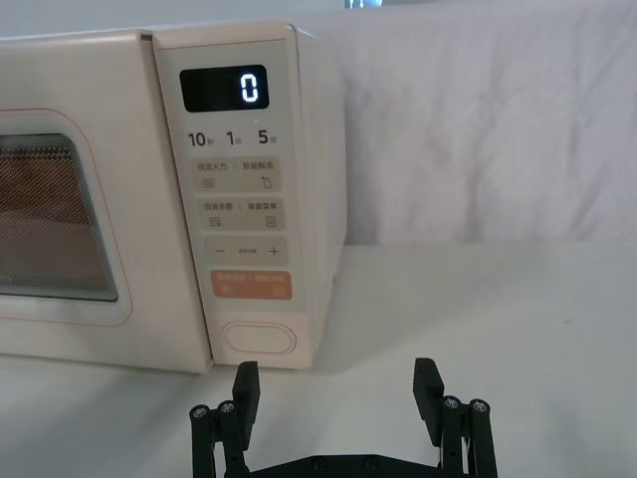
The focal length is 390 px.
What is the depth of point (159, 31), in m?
0.218
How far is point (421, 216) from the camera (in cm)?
59.4
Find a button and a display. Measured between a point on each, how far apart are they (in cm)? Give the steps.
Button: pixel (251, 338), depth: about 29.4 cm
Display: pixel (226, 89), depth: about 22.3 cm
Difference across the image: about 15.9 cm
Depth difference = 29.4 - 22.3 = 7.1 cm
Total distance = sqrt(difference across the image^2 + depth difference^2) = sqrt(15.9^2 + 7.1^2) = 17.4 cm
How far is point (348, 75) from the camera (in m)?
0.527
